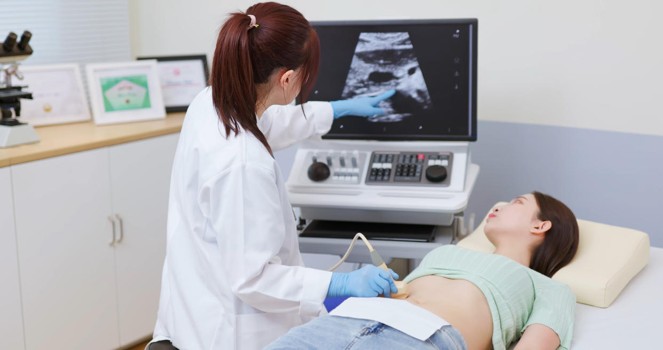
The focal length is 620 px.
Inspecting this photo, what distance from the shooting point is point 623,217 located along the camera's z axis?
2197 millimetres

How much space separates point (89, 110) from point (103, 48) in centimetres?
43

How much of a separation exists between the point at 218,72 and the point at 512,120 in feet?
4.60

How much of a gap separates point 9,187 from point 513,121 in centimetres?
178

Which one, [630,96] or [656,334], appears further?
[630,96]

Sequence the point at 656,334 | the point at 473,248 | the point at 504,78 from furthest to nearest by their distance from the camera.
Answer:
the point at 504,78 > the point at 473,248 > the point at 656,334

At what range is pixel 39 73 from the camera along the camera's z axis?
2.45m

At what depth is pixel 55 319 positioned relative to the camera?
225cm

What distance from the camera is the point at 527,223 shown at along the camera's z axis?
179cm

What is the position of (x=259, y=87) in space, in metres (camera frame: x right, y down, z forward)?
(-0.15, -0.19, 1.32)

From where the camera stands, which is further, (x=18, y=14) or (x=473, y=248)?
(x=18, y=14)

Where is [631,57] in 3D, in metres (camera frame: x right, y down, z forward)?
(1.00, -0.39, 2.07)

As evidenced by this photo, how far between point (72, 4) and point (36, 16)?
187 millimetres

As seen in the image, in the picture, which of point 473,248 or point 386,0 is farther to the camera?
point 386,0

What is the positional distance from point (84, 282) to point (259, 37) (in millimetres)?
1487

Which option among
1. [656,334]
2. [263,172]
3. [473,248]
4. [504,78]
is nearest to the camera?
[263,172]

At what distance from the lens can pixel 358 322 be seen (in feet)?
4.27

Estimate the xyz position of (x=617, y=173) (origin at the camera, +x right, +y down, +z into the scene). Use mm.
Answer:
(1002, -4, 2180)

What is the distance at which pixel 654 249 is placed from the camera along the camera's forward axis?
1.95 meters

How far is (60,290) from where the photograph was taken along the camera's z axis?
2248 millimetres

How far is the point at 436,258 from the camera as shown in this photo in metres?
1.67

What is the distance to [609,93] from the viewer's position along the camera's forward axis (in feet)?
7.02

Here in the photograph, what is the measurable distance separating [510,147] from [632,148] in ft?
1.37
